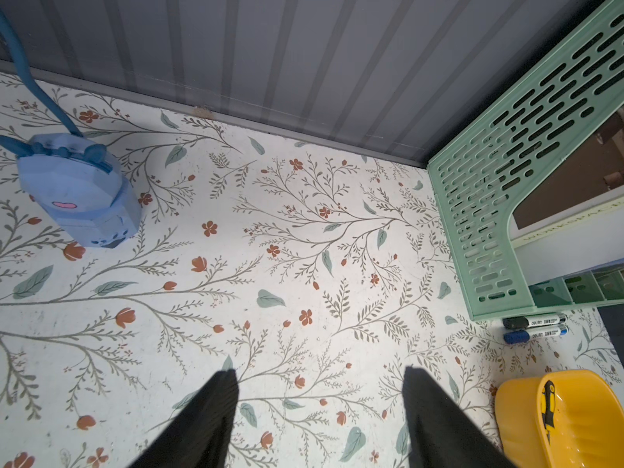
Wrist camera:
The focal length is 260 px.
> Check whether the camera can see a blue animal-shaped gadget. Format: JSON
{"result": true}
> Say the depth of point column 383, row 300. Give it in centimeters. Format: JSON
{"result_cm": 33.3}
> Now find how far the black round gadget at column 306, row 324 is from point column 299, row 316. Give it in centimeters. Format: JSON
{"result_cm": null}
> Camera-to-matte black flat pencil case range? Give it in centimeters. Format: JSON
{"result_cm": null}
